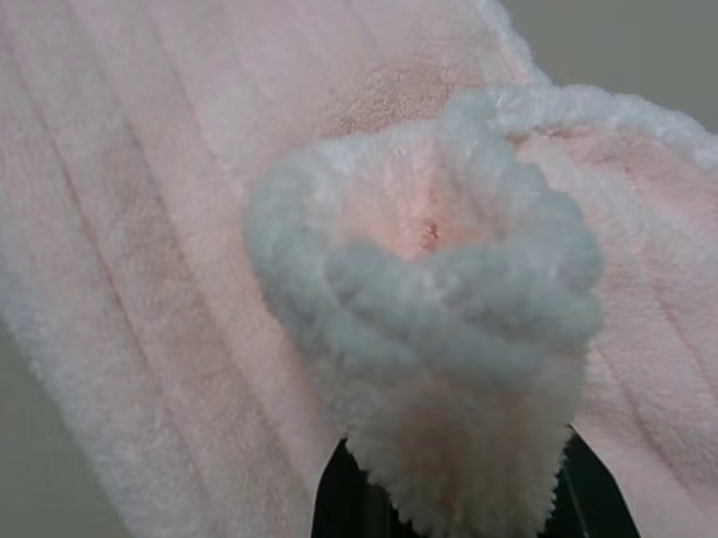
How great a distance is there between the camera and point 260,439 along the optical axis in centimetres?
9.1

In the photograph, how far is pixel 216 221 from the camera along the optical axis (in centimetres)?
10.0

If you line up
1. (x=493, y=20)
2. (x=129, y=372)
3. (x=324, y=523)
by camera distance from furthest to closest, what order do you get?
1. (x=493, y=20)
2. (x=129, y=372)
3. (x=324, y=523)

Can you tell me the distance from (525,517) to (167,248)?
6.9 centimetres

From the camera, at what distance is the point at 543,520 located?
6.0 cm

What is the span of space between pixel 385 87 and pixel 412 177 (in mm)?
33

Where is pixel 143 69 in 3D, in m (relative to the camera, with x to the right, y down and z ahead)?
(-0.039, -0.036, 0.110)

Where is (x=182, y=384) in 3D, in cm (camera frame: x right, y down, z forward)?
(-2.7, 1.8, 9.2)

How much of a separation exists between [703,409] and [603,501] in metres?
0.042

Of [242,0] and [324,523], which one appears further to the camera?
[242,0]

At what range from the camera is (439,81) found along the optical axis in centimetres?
11.7

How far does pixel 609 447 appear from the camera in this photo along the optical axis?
0.294ft

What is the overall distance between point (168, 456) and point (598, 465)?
0.198 ft

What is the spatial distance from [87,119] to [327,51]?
46 millimetres

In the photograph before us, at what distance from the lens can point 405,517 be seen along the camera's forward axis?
60 mm

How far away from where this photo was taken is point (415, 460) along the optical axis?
0.200 ft

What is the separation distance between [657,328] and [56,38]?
11.6 centimetres

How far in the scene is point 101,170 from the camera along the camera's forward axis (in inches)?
4.01

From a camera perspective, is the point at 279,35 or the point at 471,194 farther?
the point at 279,35

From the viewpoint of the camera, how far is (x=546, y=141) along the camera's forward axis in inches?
4.01

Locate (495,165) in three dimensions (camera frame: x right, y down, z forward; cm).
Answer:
(1.9, -1.4, 8.2)

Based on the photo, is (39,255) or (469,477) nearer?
(469,477)

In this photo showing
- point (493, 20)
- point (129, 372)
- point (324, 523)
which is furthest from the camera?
point (493, 20)
